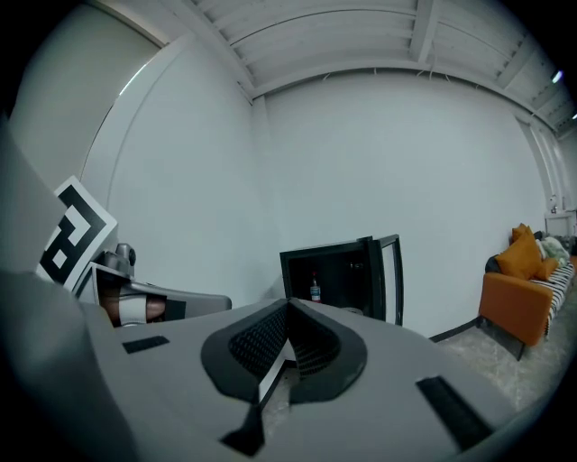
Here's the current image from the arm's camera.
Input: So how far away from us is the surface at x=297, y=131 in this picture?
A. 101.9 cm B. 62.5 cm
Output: A. 101.9 cm
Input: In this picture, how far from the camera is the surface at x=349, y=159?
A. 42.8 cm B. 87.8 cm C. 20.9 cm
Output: B. 87.8 cm
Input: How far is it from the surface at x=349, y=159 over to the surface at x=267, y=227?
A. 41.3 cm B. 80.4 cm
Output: B. 80.4 cm
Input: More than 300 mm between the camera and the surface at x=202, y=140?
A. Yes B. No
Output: A. Yes
